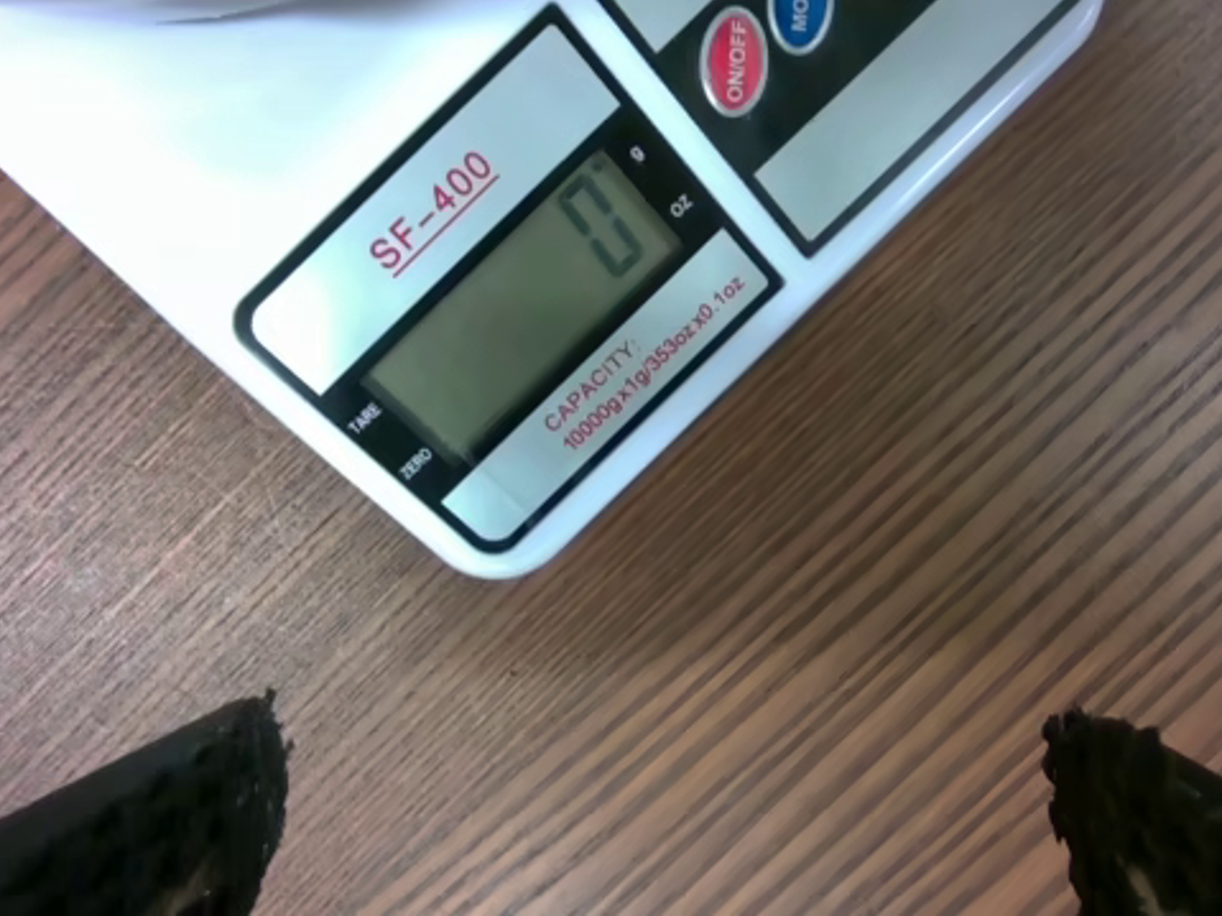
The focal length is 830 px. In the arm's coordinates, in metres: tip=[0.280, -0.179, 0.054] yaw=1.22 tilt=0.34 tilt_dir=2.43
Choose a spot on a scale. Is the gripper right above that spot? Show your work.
Scale: at (485, 213)
Going straight down, the gripper lands at: (643, 583)
Offset right in the image ≈ -0.025 m
Offset up in the image ≈ 0.066 m
Image right, in the arm's axes = (cos(yaw), sin(yaw)) = (cos(1.22), sin(1.22)) = (0.344, 0.939)
Image up, in the arm's axes = (-sin(yaw), cos(yaw)) = (-0.939, 0.344)
Move = offset right · image right + offset up · image up = -0.025 · (0.344, 0.939) + 0.066 · (-0.939, 0.344) = (-0.071, -0.001) m
Goal = tip + move = (0.280, -0.179) + (-0.071, -0.001) = (0.209, -0.180) m
Length of the move = √((-0.071)² + (-0.001)²) = 0.071 m
Lined up (within 0.02 m)? 0.071 ≥ 0.02, so no
